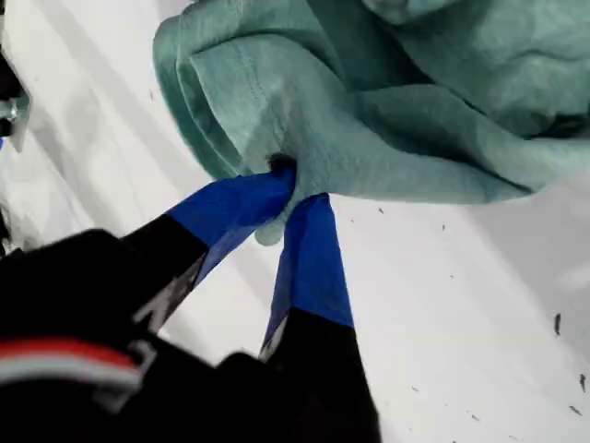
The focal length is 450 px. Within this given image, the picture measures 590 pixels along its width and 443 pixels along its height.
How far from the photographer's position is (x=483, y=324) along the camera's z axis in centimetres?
22.5

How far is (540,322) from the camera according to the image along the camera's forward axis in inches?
8.16

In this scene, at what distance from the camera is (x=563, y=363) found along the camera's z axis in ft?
0.679

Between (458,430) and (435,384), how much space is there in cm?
2.8

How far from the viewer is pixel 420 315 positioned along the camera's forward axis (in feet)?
0.807

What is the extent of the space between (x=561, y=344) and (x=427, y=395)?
0.083m

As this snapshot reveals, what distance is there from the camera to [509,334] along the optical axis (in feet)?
0.716

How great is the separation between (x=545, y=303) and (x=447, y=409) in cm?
8.9

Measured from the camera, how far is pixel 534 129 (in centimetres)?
15.6

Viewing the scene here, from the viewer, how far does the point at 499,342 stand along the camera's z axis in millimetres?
223

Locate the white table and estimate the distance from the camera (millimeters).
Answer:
(461,305), 228 millimeters

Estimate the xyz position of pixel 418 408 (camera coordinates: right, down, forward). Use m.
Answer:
(0.074, 0.109, 0.267)

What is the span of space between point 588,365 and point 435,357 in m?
0.072

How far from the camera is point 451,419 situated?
0.254 meters

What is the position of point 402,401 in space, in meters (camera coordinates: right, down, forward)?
(0.066, 0.108, 0.273)
